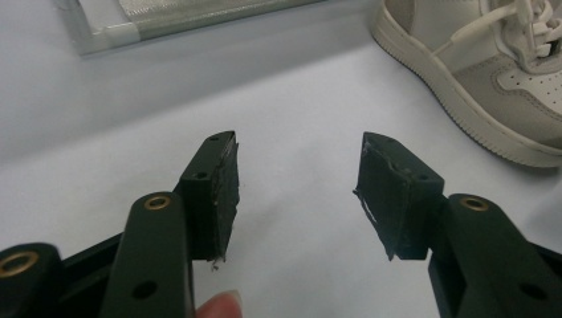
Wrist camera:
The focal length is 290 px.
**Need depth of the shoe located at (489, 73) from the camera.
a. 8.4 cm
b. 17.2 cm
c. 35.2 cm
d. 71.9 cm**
b

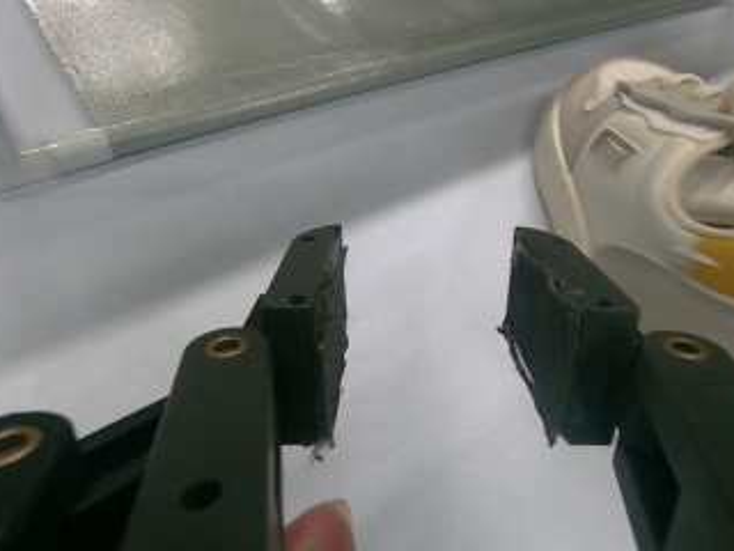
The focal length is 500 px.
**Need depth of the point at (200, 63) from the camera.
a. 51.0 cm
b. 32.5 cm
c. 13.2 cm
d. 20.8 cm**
d

